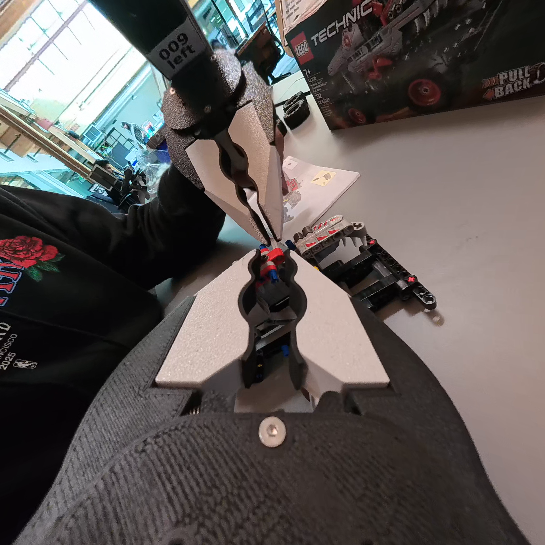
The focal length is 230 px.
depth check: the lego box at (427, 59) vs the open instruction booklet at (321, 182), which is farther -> The open instruction booklet
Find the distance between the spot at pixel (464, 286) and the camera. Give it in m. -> Roughly 0.153 m
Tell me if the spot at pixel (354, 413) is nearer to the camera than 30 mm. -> No
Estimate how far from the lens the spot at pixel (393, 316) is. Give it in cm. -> Roughly 17.1 cm
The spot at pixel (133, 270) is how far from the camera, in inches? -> Roughly 16.2 in
